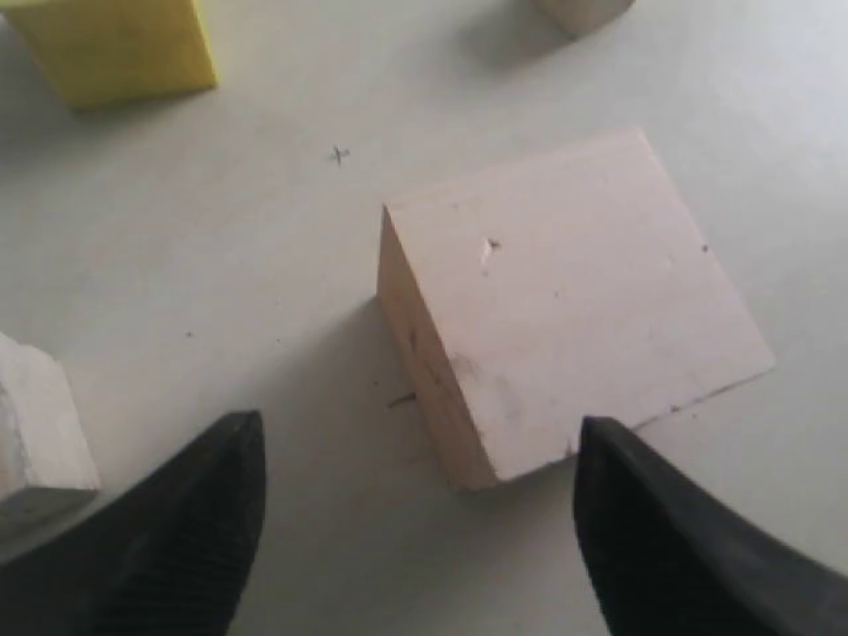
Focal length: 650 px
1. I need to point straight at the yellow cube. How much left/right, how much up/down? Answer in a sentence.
To center the yellow cube on the tool axis, the gripper moves 11.8 centimetres to the left and 6.8 centimetres up.
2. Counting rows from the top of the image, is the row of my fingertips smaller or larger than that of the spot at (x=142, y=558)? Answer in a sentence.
The row number is smaller for the fingertips.
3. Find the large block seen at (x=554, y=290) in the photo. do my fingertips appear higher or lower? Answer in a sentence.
The fingertips are lower in the photo.
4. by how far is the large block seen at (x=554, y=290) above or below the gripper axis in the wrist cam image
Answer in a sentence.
Seen from the wrist camera, the large block seen at (x=554, y=290) sits off the gripper axis vertically, at 1.3 centimetres up.
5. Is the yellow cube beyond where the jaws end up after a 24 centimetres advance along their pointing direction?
no
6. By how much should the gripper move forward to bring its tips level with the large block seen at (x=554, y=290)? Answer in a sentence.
The gripper's remaining advance to be level with the large block seen at (x=554, y=290) is 5.5 centimetres.
